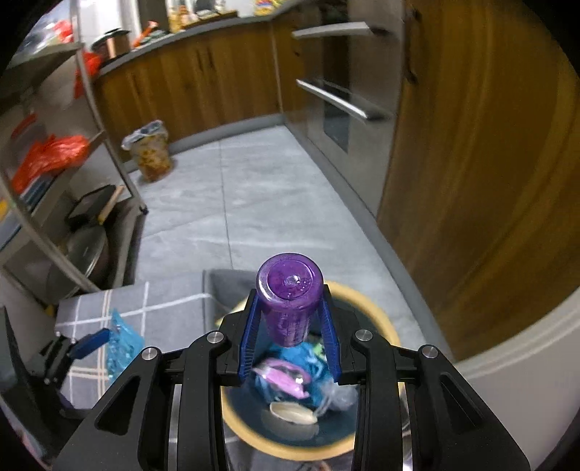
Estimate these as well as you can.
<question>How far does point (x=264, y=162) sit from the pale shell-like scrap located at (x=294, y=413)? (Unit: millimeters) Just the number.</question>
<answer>1046</answer>
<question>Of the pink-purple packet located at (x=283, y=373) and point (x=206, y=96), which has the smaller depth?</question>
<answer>pink-purple packet located at (x=283, y=373)</answer>
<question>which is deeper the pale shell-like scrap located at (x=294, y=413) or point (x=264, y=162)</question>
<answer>point (x=264, y=162)</answer>
